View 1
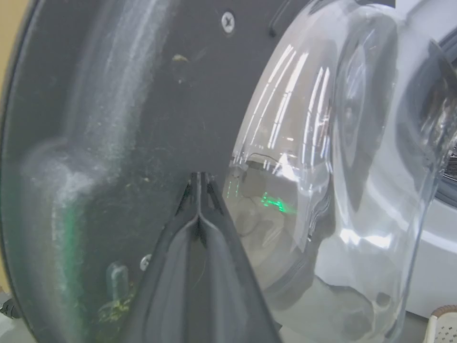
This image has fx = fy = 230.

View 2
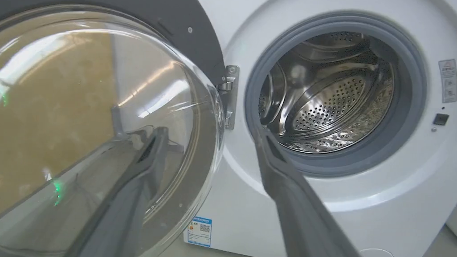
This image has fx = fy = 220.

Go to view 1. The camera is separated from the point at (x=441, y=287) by 50.4 centimeters.
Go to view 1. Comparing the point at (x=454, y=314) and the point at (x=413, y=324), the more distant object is the point at (x=413, y=324).
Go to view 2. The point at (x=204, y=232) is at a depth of 61.3 centimeters.
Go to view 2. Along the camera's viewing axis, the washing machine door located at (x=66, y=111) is 17.7 centimeters out.
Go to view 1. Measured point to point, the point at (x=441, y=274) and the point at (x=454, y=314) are 7.8 centimeters apart.
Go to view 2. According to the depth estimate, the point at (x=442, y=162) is 43.5 centimeters from the camera.
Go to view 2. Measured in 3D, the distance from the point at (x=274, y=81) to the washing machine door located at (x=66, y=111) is 70.1 centimeters.
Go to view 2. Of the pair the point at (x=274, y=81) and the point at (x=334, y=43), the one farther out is the point at (x=274, y=81).
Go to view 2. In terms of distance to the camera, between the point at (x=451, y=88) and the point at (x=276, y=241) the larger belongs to the point at (x=276, y=241).
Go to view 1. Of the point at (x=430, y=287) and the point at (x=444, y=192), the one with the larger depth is the point at (x=430, y=287).
